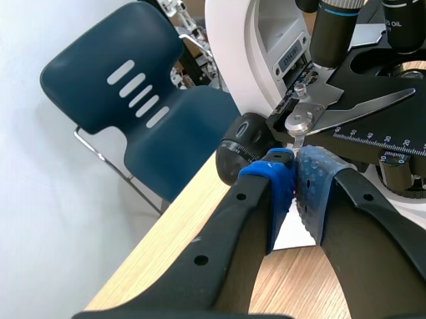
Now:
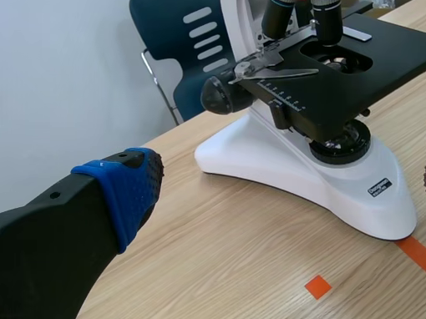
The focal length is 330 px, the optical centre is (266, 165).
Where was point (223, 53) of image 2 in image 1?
[161, 102]
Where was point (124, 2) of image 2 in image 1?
[34, 84]
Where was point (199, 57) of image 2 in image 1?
[137, 115]
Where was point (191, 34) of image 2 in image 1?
[122, 94]
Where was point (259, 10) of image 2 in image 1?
[267, 35]
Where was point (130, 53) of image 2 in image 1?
[61, 137]
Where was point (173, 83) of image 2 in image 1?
[119, 151]
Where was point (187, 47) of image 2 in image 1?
[122, 108]
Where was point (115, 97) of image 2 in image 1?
[60, 190]
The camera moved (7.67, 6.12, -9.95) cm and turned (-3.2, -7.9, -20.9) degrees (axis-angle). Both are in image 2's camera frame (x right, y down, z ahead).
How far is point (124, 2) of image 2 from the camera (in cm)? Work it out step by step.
Match in image 1: (34, 84)
Lens distortion: small
Without the rotation = (34, 84) rotated by (3.2, 7.9, 20.9) degrees = (135, 5)
Parallax in x = 135 − 124 = 11 px
Pixels from centre = 135 − 266 = -131 px
Depth = (focal length × move right − pixels from centre × move ahead) / parallax = (330 × 7.67 − (-131) × (-9.95)) / 11 = (2531.1 − 1303.45) / 11 = 1227.65 / 11 = 111.6 cm
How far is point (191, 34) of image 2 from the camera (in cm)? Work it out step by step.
Match in image 1: (122, 94)
Lens distortion: small
Without the rotation = (122, 94) rotated by (3.2, 7.9, 20.9) degrees = (207, 41)
Parallax in x = 207 − 191 = 16 px
Pixels from centre = 207 − 266 = -59 px
Depth = (focal length × move right − pixels from centre × move ahead) / parallax = (330 × 7.67 − (-59) × (-9.95)) / 16 = (2531.1 − 587.05) / 16 = 1944.05 / 16 = 121.5 cm
